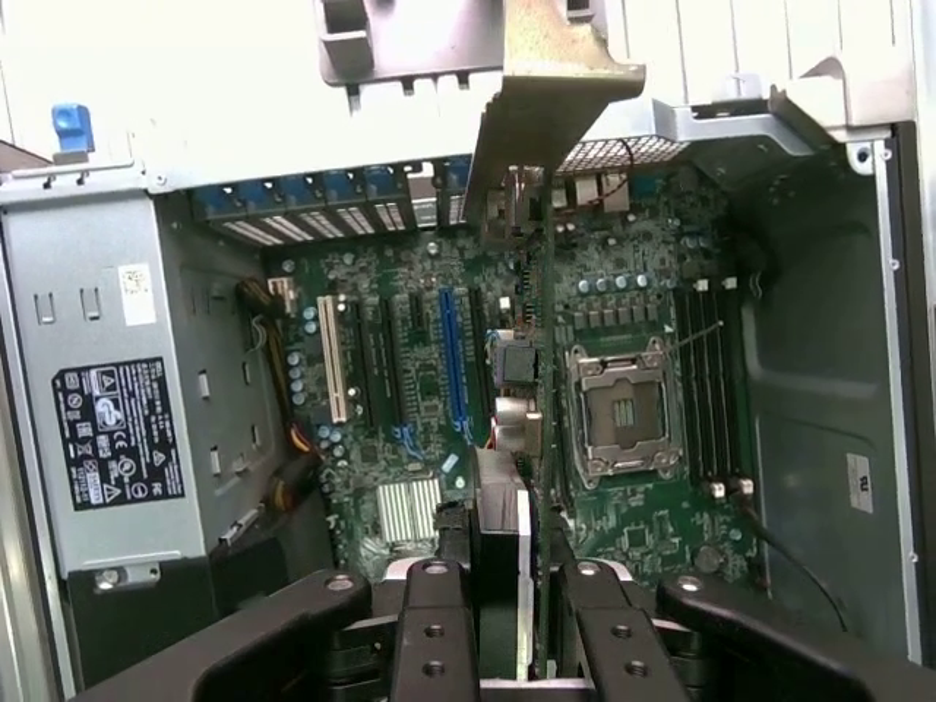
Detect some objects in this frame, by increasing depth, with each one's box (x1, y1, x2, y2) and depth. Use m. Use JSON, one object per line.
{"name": "gray plastic part", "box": [1, 193, 284, 576], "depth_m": 0.251}
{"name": "open metal computer case", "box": [0, 1, 936, 690], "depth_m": 0.255}
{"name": "green motherboard", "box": [266, 171, 758, 584], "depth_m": 0.398}
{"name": "gray plastic part", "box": [316, 0, 503, 85], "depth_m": 0.406}

